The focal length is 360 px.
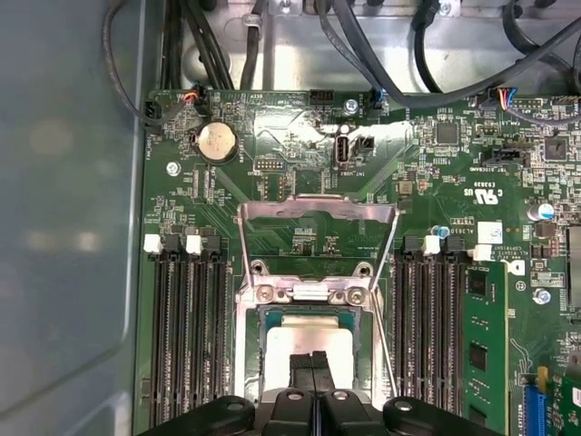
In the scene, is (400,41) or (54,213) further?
(400,41)

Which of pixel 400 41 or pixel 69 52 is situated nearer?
pixel 69 52

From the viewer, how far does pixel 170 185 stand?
0.631 ft

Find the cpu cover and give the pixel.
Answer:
(318,209)

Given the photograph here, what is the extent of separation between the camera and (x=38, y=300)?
11.8 centimetres

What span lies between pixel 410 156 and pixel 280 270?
0.300 feet

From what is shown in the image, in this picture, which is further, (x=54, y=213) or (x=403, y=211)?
(x=403, y=211)

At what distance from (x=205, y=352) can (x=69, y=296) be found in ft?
0.248

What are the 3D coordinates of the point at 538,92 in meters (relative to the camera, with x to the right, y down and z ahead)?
(0.143, -0.074, 0.204)

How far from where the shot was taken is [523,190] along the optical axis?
0.621ft

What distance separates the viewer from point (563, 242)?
0.187 meters

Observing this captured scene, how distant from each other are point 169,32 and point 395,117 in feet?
0.465

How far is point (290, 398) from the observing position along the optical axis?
107mm

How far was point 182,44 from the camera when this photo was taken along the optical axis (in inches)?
8.41

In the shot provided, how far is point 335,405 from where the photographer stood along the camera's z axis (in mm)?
101

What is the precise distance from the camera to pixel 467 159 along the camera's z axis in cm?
19.1

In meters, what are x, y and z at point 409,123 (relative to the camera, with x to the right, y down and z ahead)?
(0.065, -0.053, 0.193)

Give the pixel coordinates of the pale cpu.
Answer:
(290, 351)

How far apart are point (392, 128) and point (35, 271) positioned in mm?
171
